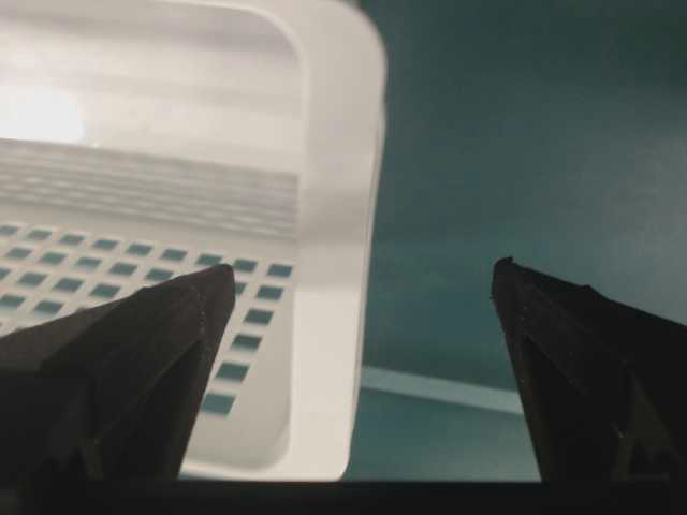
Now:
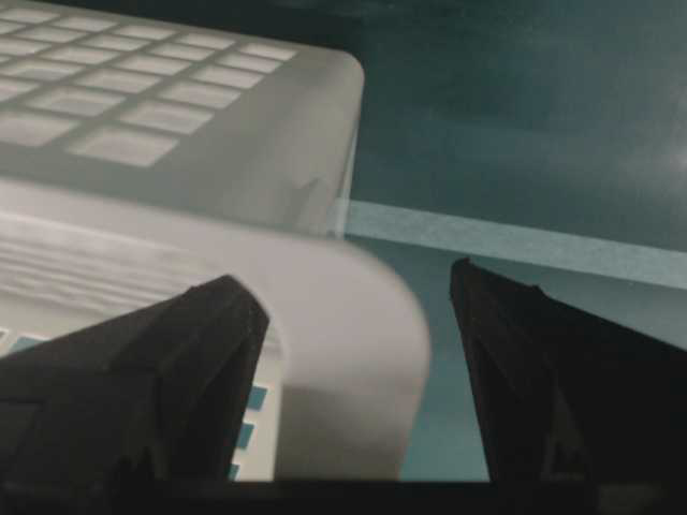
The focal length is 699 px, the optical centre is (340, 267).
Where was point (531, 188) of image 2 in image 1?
[443, 354]
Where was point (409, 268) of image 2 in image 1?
[374, 398]
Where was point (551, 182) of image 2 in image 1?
[454, 352]
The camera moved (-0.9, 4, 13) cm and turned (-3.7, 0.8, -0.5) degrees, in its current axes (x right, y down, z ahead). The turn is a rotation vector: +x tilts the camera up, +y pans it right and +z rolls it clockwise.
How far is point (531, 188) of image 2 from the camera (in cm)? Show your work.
In image 1: (443, 354)
Lens distortion: small
Without the rotation = (443, 354) rotated by (3.7, -0.8, 0.5) degrees = (432, 309)
Disparity in y = 309 - 188 = 121 px
Pixels from centre = 309 - 267 = 42 px
Depth = (focal length * move down - pixels from centre * move ahead) / disparity = (699 * 4 - 42 * 13) / 121 = (2796 - 546) / 121 = 2250 / 121 = 18.6 cm
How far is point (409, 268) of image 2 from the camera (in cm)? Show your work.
In image 1: (374, 398)
Lens distortion: small
Without the rotation = (374, 398) rotated by (3.7, -0.8, 0.5) degrees = (363, 352)
Disparity in y = 352 - 268 = 84 px
Pixels from centre = 352 - 267 = 85 px
Depth = (focal length * move down - pixels from centre * move ahead) / disparity = (699 * 4 - 85 * 13) / 84 = (2796 - 1105) / 84 = 1691 / 84 = 20.1 cm
